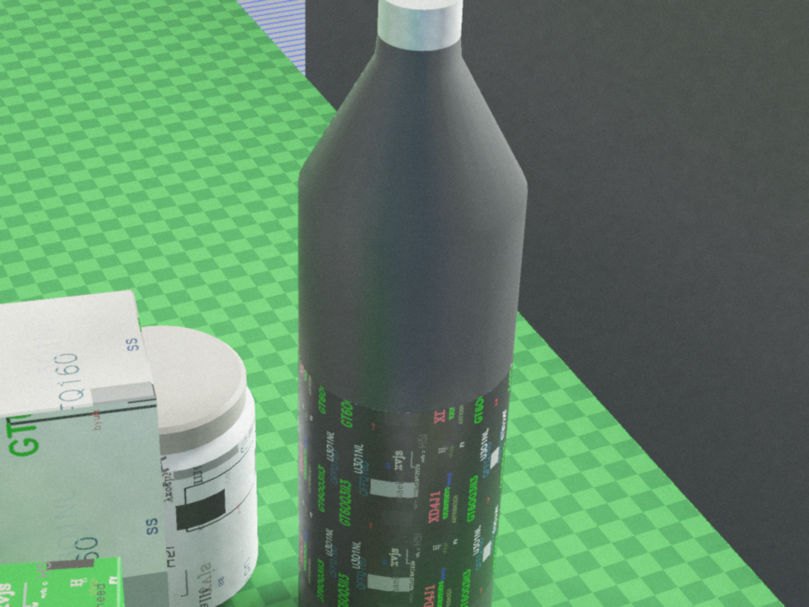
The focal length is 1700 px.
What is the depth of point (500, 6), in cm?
128.8
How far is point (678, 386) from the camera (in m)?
1.169
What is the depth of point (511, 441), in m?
0.891
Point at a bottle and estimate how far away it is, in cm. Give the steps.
Pixel: (406, 327)
Opposite edges: (298, 303), (517, 303)
Span in the image = 517 − 298 = 219 px
Physical span ≈ 8.5 cm
Depth = focal length × physical span / span in the image = 1700 × 8.5 / 219 = 66.0 cm
